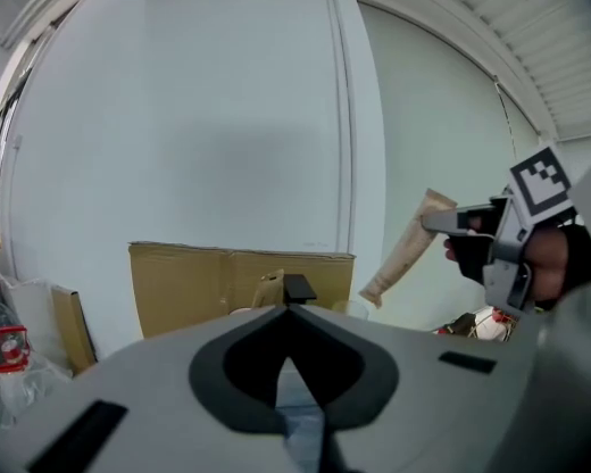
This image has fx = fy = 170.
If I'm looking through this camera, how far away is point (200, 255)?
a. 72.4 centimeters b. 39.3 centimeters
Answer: b
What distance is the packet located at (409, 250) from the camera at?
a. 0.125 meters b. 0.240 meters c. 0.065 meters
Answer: b
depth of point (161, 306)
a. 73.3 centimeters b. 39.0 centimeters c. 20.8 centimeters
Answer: b
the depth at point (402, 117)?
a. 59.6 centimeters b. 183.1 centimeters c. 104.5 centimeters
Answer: a
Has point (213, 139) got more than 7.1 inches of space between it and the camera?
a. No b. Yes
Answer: b
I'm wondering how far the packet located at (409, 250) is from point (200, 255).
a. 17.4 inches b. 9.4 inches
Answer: a
